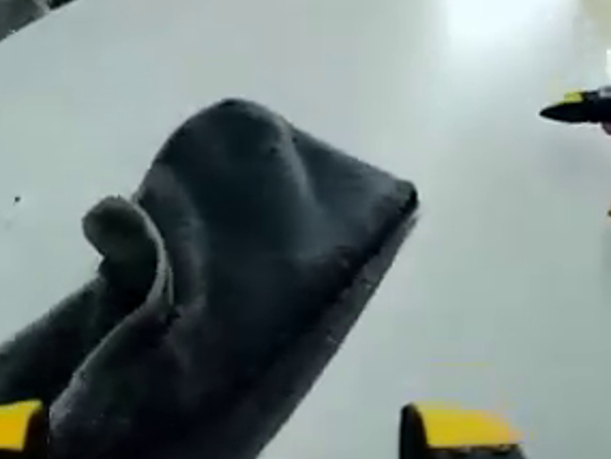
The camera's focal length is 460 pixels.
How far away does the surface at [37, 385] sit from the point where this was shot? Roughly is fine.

23 cm

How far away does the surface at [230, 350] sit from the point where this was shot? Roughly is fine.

25 cm

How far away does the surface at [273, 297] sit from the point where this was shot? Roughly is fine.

28 cm

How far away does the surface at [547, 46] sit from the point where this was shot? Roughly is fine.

62 cm

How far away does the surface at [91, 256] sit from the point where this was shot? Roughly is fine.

35 cm

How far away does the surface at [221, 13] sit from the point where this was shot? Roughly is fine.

74 cm

